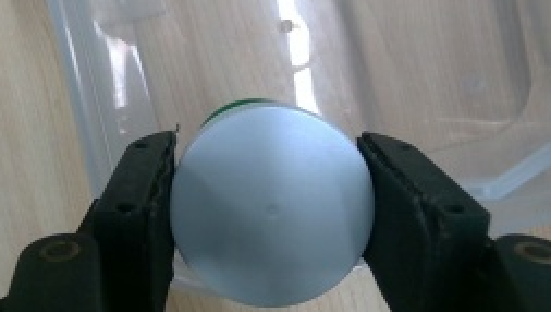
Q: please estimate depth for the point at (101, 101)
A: About 21.0 centimetres.
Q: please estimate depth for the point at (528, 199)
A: About 23.9 centimetres.
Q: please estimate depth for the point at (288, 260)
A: About 9.2 centimetres.
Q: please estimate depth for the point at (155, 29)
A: About 21.0 centimetres.
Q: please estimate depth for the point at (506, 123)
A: About 23.4 centimetres.
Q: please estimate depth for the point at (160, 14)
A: About 21.0 centimetres.
